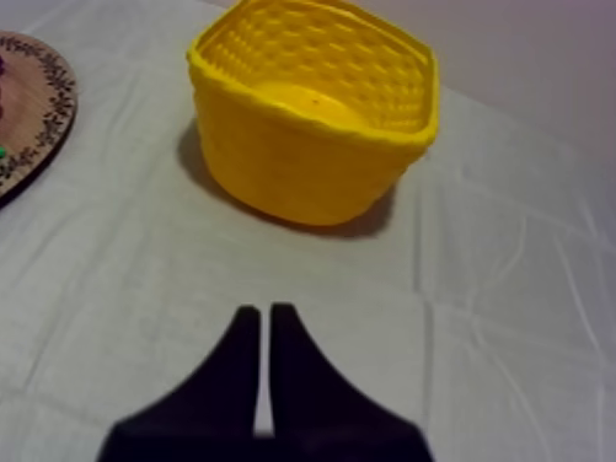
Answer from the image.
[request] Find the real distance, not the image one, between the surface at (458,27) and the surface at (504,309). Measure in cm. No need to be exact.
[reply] 37 cm.
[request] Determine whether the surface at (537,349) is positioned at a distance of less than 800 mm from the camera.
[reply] Yes.
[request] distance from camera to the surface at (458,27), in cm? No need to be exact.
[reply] 55 cm.
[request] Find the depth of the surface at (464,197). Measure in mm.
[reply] 456 mm.
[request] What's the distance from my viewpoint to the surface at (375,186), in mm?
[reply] 333 mm.
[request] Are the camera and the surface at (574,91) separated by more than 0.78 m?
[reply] No.
